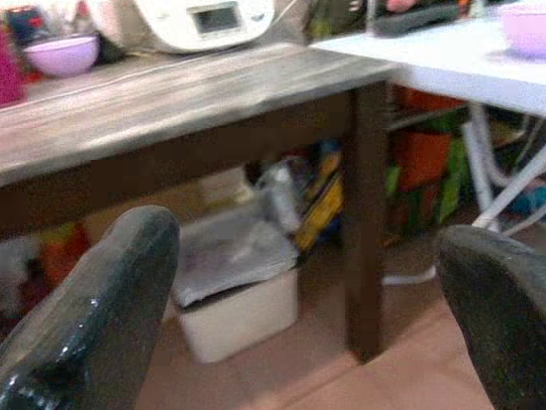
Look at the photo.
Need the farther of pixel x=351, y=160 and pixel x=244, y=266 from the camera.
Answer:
Pixel x=244, y=266.
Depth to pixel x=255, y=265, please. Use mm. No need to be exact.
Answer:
949 mm.
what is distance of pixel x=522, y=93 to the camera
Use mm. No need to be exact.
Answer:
489 mm.
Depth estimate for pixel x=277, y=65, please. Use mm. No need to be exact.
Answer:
702 mm.
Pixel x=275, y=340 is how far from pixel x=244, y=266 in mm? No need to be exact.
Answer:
257 mm.
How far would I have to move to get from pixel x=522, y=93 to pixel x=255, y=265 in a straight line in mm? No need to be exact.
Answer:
643 mm.
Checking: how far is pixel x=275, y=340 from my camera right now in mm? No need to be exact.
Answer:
1070 mm.
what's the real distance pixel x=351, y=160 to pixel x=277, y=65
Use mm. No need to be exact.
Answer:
210 mm.
